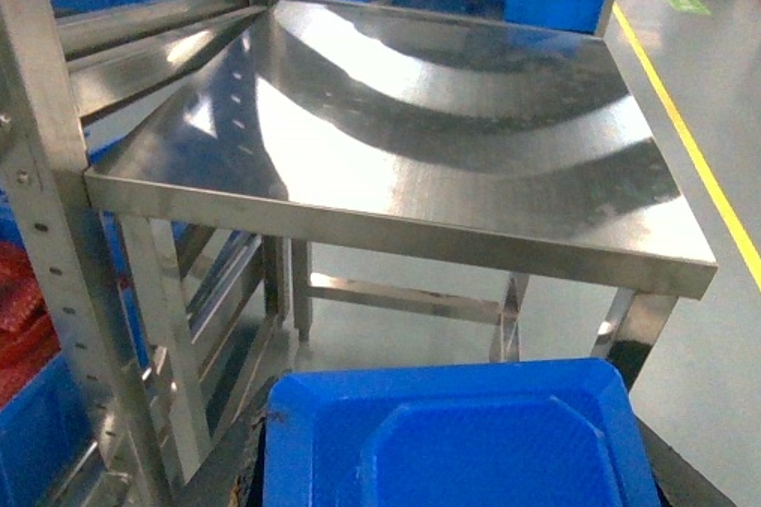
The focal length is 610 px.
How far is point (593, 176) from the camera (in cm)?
61.0
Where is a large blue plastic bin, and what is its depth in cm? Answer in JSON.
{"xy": [448, 489], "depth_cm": 6.6}
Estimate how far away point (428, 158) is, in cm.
61.6
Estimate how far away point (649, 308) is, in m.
0.543
